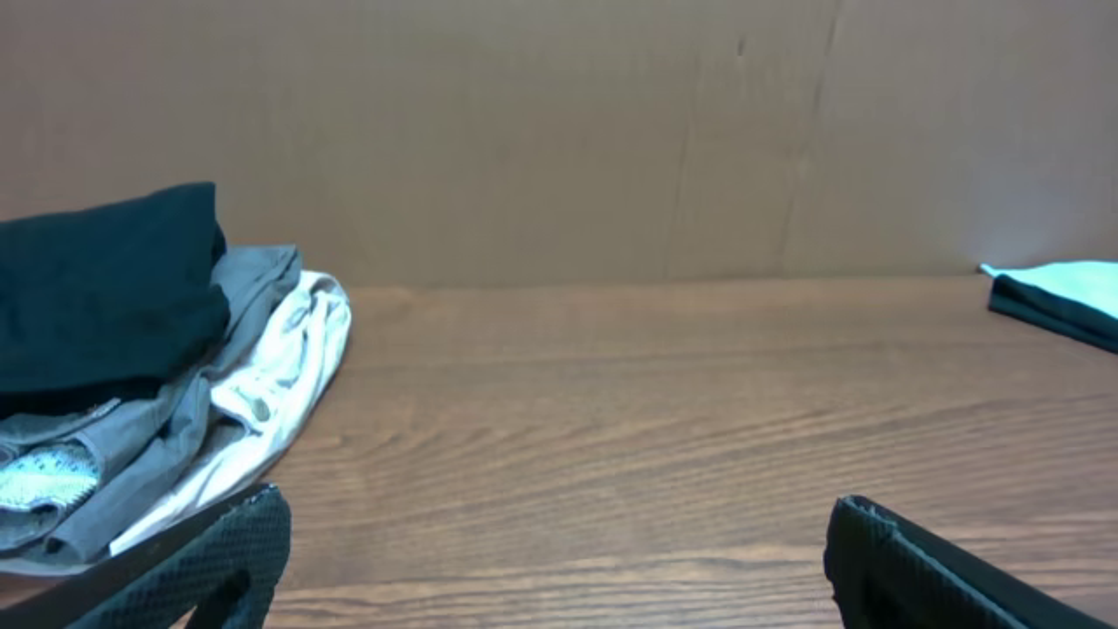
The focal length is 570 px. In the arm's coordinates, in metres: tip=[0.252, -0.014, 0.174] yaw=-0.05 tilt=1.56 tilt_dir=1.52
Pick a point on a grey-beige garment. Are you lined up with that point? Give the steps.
Grey-beige garment: pixel (142, 439)
Where the gripper would land if lowered straight down: below the picture
Gap right in the picture ≈ -0.220 m
Gap up in the picture ≈ 0.169 m
Picture right, in the arm's axes = (cos(yaw), sin(yaw)) = (cos(-0.05), sin(-0.05)) = (0.999, -0.050)
Picture up, in the arm's axes = (-sin(yaw), cos(yaw)) = (0.050, 0.999)
Move = gap right * picture right + gap up * picture up = -0.220 * (0.999, -0.050) + 0.169 * (0.050, 0.999) = (-0.211, 0.180) m
Target = tip + move = (0.252, -0.014) + (-0.211, 0.180) = (0.041, 0.166) m
Length of the move = sqrt((-0.211)^2 + 0.180^2) = 0.277 m
Lined up (within 0.02 m)? 0.277 >= 0.02, so no
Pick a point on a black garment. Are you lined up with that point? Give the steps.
Black garment: pixel (114, 311)
Where the gripper would land if lowered straight down: below the picture
Gap right in the picture ≈ -0.256 m
Gap up in the picture ≈ 0.221 m
Picture right, in the arm's axes = (cos(yaw), sin(yaw)) = (cos(-0.05), sin(-0.05)) = (0.999, -0.050)
Picture up, in the arm's axes = (-sin(yaw), cos(yaw)) = (0.050, 0.999)
Move = gap right * picture right + gap up * picture up = -0.256 * (0.999, -0.050) + 0.221 * (0.050, 0.999) = (-0.245, 0.234) m
Target = tip + move = (0.252, -0.014) + (-0.245, 0.234) = (0.007, 0.220) m
Length of the move = sqrt((-0.245)^2 + 0.234^2) = 0.339 m
Lined up (within 0.02 m)? 0.339 >= 0.02, so no
